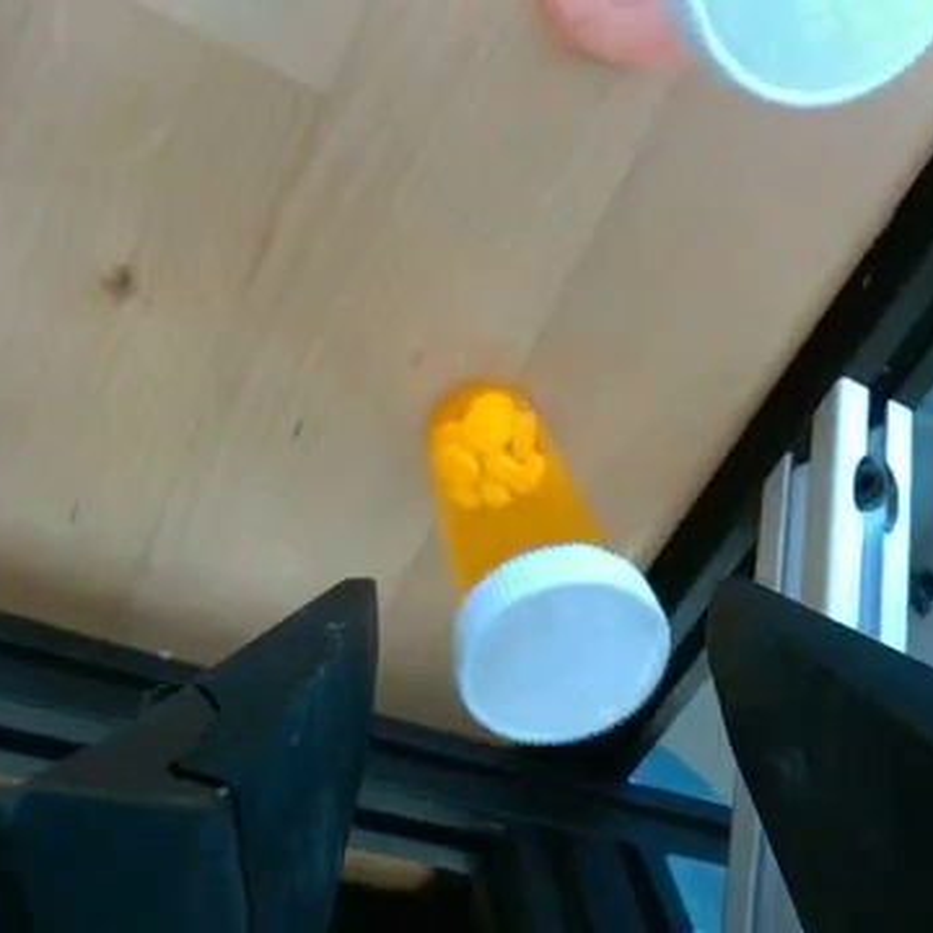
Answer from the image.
(1) The orange medicine bottle @ [561, 620]: offset from the fingertips, in the hand frame? Reply in plain English.
Solution: Approximately 2mm right, 5mm up and 9mm back.
